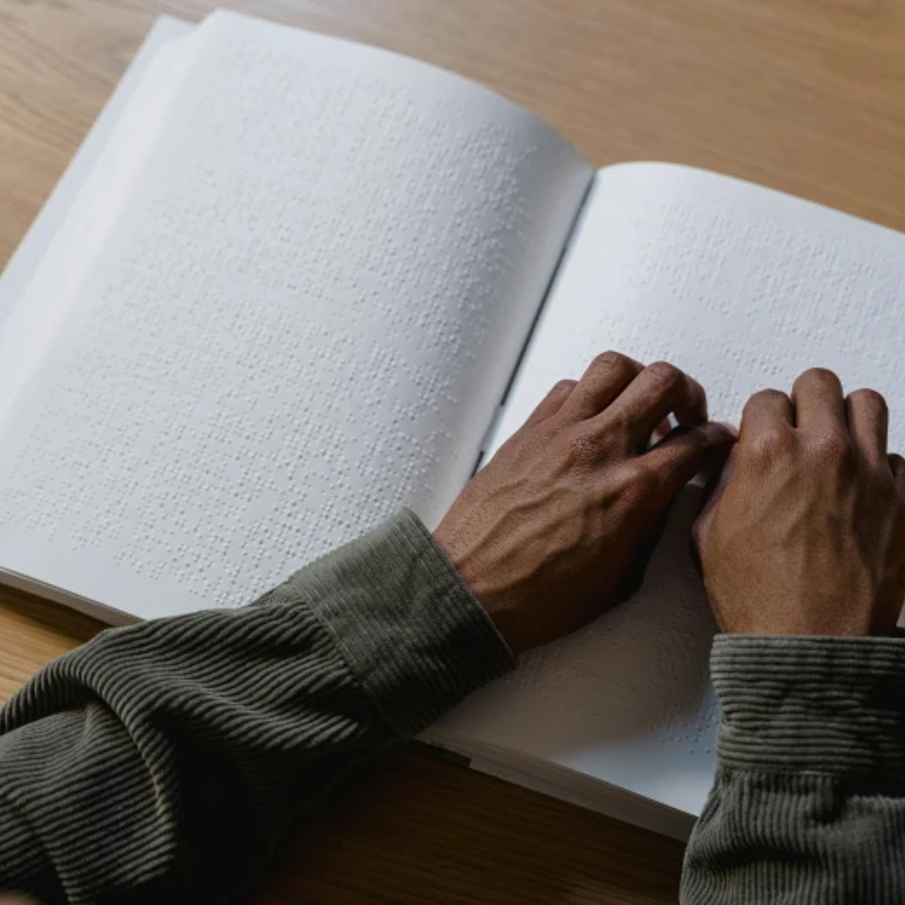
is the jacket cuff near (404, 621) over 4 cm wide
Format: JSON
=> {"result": true}
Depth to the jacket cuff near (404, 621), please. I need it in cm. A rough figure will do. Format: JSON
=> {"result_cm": 80}
